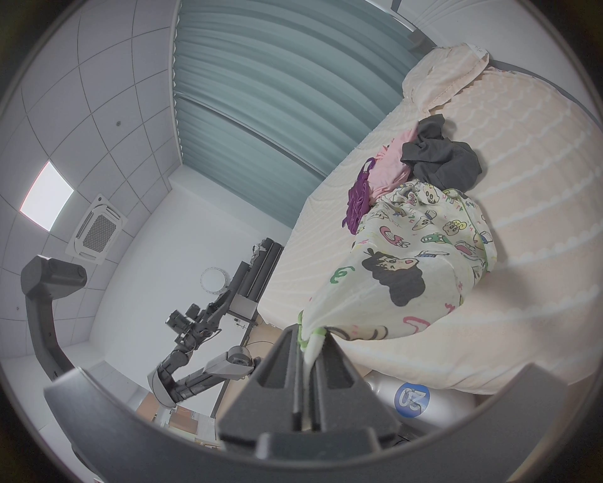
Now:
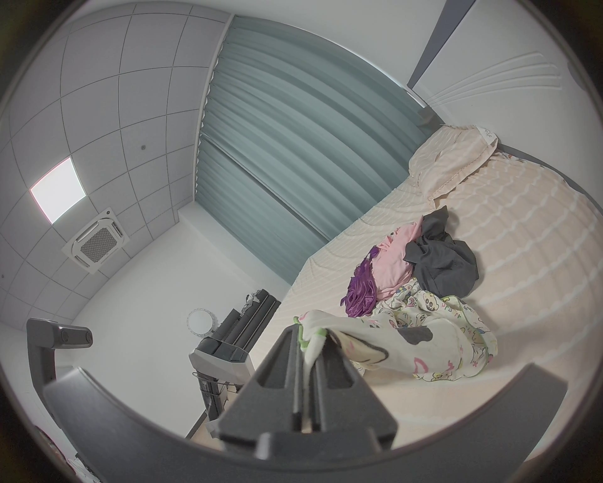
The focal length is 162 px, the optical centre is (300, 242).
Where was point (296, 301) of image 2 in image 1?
[299, 238]
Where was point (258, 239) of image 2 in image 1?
[255, 188]
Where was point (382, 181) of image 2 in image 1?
[376, 108]
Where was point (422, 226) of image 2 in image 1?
[418, 129]
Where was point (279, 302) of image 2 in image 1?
[283, 247]
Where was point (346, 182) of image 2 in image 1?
[338, 112]
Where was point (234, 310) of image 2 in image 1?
[243, 263]
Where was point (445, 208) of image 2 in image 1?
[440, 115]
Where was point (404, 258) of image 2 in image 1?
[401, 159]
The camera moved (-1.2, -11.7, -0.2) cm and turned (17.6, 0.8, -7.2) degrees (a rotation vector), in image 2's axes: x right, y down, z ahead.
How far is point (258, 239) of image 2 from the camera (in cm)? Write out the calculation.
In image 1: (255, 188)
Lens distortion: small
Corrected for the turn = (255, 188) rotated by (-17.6, -0.8, 7.2) degrees = (259, 234)
Disparity in y = 234 − 239 = -5 px, too small to triangulate
Depth ≈ 285.4 cm
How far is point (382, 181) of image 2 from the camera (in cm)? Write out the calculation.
In image 1: (376, 108)
Lens distortion: too large to triangulate
Depth ≈ 139.6 cm
